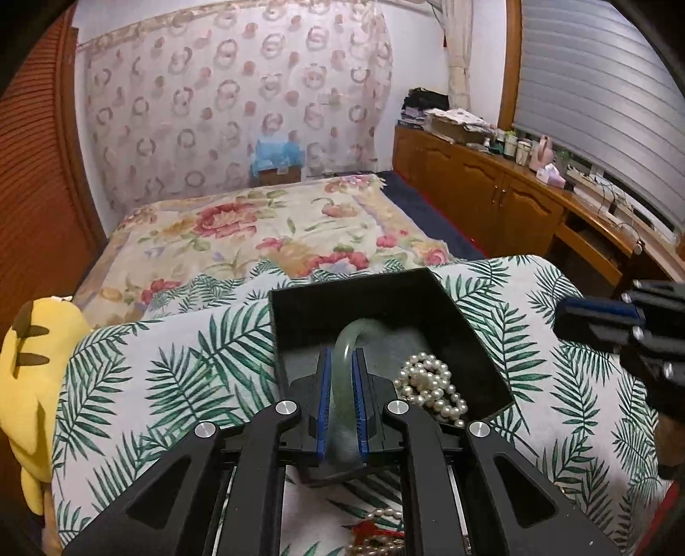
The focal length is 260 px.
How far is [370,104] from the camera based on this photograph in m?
1.621

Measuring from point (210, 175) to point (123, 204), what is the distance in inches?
29.81

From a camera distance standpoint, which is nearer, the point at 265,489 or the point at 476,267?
the point at 265,489

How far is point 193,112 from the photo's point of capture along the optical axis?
1.252 meters

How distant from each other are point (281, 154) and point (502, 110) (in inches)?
63.55

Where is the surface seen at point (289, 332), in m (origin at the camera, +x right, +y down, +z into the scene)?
(-0.041, 0.032, 0.201)

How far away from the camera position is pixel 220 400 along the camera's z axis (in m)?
0.172

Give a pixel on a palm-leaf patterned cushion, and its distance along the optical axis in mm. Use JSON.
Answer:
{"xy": [171, 385], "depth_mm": 174}

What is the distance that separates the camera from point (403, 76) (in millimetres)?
1530

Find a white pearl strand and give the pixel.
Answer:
(433, 387)

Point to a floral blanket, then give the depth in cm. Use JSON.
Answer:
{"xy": [266, 226], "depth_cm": 91.5}

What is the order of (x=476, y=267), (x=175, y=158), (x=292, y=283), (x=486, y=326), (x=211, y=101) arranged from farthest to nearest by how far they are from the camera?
(x=175, y=158), (x=211, y=101), (x=292, y=283), (x=476, y=267), (x=486, y=326)

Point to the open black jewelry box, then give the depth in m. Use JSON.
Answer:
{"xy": [299, 316], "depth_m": 0.197}

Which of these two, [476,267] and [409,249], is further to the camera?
[409,249]

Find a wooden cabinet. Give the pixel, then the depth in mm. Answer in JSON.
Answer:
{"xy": [492, 192], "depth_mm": 1213}

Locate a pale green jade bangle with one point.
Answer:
(348, 342)

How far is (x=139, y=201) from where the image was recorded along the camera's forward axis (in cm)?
144.9

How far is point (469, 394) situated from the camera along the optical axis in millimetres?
162

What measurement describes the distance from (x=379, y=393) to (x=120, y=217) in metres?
2.270

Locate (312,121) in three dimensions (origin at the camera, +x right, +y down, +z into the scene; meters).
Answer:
(-0.214, -1.238, 1.626)

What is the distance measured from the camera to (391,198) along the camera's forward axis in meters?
1.141

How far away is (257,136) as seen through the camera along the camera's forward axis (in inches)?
61.84

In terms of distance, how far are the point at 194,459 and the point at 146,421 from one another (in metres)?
0.161
